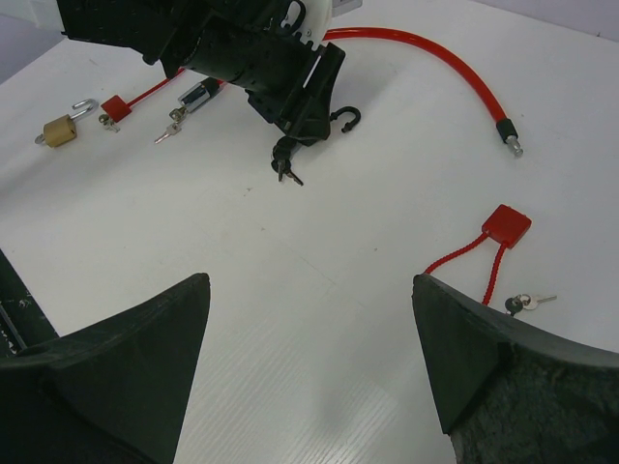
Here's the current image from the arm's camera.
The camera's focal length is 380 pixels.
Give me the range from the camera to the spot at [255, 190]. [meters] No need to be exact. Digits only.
0.46
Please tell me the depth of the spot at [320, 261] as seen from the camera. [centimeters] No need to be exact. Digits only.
40
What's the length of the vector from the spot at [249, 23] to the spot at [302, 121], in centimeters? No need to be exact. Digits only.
12
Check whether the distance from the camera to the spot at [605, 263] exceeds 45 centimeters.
No
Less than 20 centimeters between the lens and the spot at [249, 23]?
No
